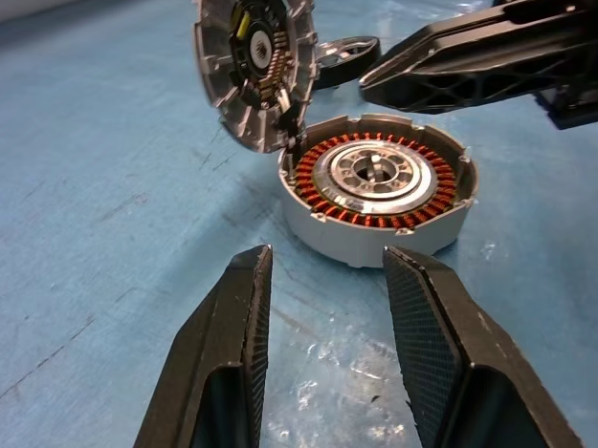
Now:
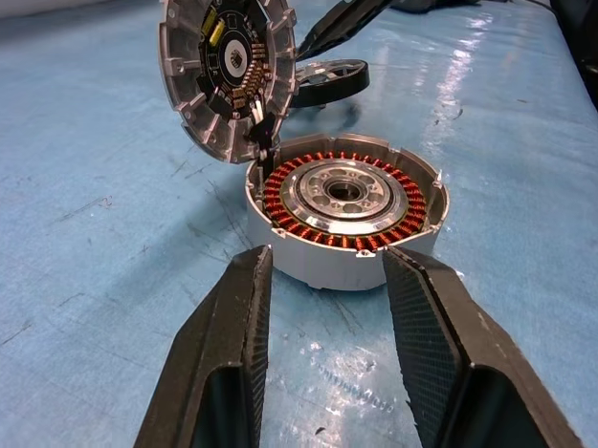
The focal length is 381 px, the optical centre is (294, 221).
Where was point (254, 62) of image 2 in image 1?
[277, 51]
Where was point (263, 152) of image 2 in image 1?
[292, 139]
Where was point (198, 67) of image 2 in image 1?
[230, 62]
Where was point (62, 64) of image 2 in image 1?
[74, 64]
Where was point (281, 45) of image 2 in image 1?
[301, 31]
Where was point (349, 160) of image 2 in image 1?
[374, 141]
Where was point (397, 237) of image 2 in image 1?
[431, 214]
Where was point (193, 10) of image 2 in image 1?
[221, 5]
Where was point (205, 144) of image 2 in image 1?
[240, 137]
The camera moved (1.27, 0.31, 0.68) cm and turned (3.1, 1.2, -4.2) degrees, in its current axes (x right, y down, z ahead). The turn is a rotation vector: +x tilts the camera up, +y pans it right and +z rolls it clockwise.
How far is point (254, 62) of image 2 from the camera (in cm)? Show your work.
Match in image 1: (277, 51)
Lens distortion: small
Corrected for the turn = (277, 51) rotated by (-3.1, -1.2, 4.2) degrees = (281, 74)
Shift in x = 281 − 254 = 27 px
Pixels from centre = 281 − 294 = -13 px
Depth = (focal length × move right − pixels from centre × move ahead) / shift = (381 × 1.27 − (-13) × 0.68) / 27 = (483.87 − (-8.84)) / 27 = 492.71 / 27 = 18.2 cm
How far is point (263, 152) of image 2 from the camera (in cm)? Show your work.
Match in image 1: (292, 139)
Lens distortion: small
Corrected for the turn = (292, 139) rotated by (-3.1, -1.2, 4.2) degrees = (289, 160)
Shift in x = 289 − 263 = 26 px
Pixels from centre = 289 − 294 = -5 px
Depth = (focal length × move right − pixels from centre × move ahead) / shift = (381 × 1.27 − (-5) × 0.68) / 26 = (483.87 − (-3.4)) / 26 = 487.27 / 26 = 18.7 cm
